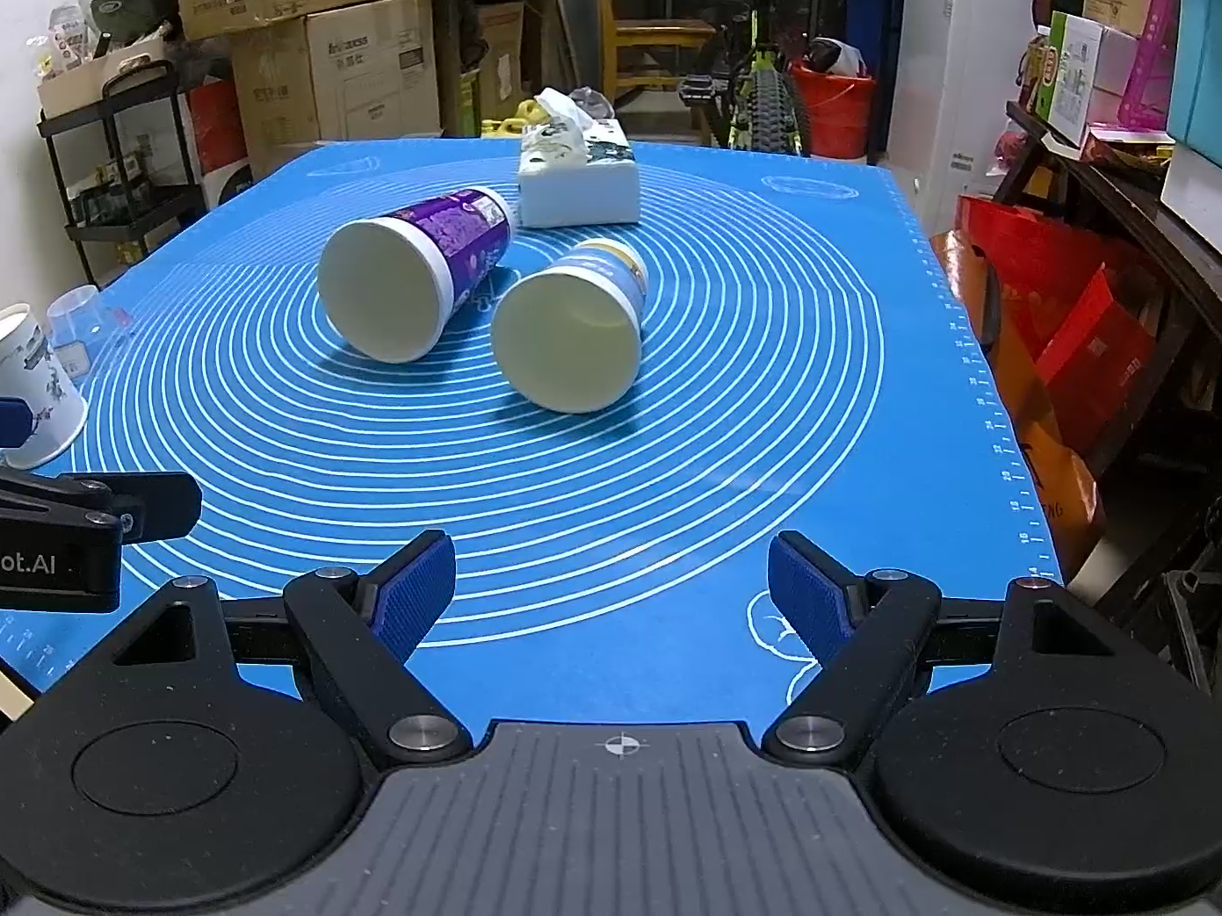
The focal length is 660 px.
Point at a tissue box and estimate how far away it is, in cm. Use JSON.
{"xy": [596, 192], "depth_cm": 46.7}
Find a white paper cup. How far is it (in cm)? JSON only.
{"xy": [567, 331], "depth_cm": 28.6}
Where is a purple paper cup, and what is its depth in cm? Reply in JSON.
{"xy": [392, 276], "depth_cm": 31.5}
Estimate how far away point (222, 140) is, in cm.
109.8
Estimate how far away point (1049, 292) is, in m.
0.911
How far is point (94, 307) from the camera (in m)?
0.330
